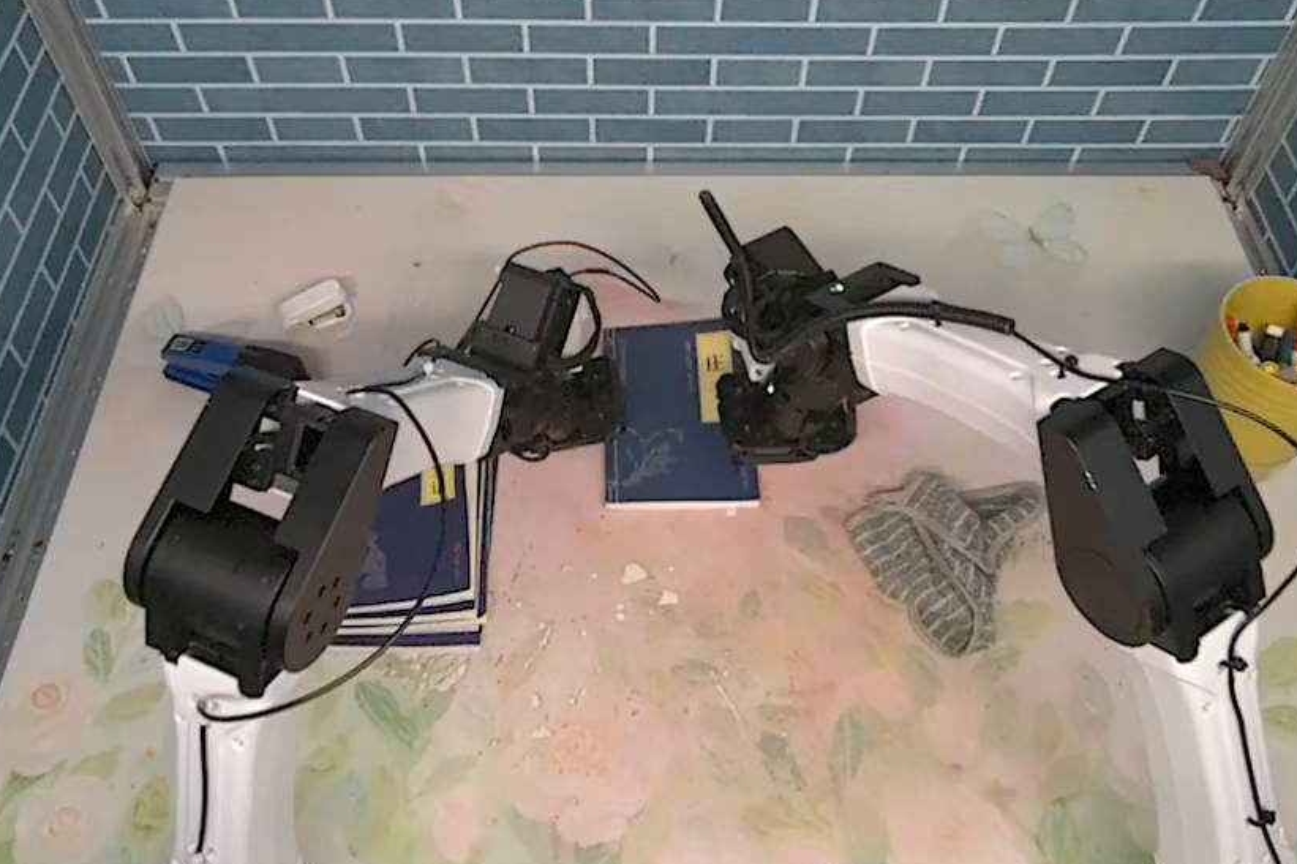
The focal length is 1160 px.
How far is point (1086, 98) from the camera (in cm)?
121.1
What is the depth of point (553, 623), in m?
0.918
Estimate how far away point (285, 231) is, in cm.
119.4
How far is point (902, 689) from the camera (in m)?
0.887
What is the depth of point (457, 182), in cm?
123.1
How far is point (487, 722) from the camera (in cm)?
87.1
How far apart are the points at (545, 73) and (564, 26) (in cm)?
6.1
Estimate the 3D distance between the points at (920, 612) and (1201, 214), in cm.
58.3
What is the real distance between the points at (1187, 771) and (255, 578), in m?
0.491
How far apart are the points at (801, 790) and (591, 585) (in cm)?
22.3
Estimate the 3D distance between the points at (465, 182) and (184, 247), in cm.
29.1
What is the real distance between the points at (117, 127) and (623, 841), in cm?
85.3
